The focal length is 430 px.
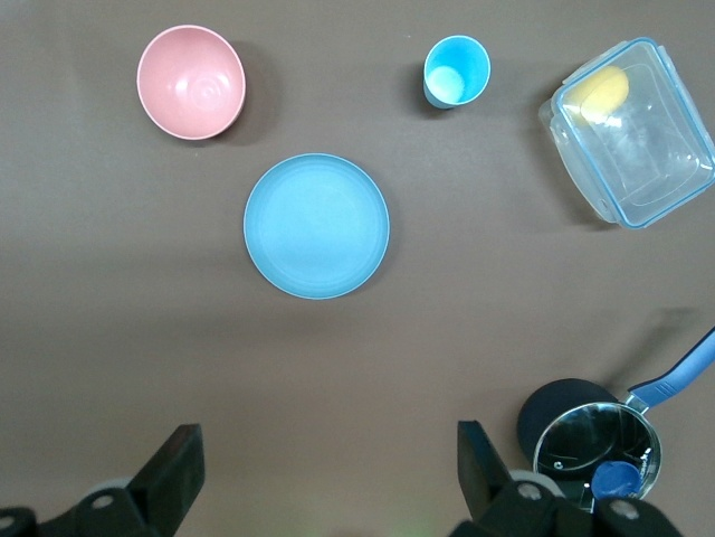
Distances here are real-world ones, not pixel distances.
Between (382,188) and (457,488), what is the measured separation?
0.478m

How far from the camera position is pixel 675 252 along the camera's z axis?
1.985 ft

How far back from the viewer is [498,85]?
573 millimetres

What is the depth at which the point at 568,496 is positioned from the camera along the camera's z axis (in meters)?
0.592

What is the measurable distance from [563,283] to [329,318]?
1.120ft

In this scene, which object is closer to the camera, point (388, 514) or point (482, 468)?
point (482, 468)

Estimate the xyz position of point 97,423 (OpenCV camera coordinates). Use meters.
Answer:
(-0.413, 0.241, 0.674)

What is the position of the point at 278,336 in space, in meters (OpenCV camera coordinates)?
(-0.121, 0.098, 0.641)

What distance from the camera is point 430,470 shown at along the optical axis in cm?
67.2

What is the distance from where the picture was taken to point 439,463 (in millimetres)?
670

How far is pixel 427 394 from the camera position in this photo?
0.651 meters

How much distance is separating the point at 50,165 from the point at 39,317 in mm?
227

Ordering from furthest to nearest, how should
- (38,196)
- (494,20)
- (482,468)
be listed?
(38,196) > (494,20) > (482,468)

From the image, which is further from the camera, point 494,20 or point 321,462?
point 321,462

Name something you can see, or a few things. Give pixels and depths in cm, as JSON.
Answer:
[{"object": "blue plate", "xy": [317, 225], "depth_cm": 61.1}]

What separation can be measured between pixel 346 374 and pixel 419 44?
18.55 inches

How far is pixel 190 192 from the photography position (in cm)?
60.9

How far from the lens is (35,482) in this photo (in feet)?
2.277
